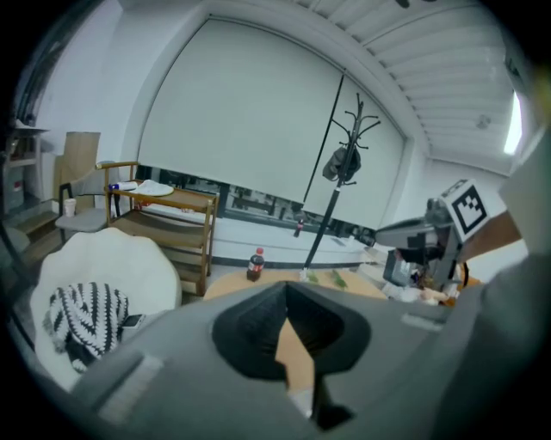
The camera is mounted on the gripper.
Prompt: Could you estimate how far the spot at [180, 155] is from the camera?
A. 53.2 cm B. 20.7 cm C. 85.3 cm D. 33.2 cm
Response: C.

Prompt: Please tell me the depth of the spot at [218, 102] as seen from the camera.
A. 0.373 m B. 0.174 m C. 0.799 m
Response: C.

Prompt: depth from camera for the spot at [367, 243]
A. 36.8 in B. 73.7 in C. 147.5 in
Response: B.

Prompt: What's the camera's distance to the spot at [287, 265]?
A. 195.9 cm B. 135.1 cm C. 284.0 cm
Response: B.

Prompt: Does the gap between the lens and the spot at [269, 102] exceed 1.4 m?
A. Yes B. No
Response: B.

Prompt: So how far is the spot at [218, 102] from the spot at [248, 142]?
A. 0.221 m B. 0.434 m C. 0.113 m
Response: B.

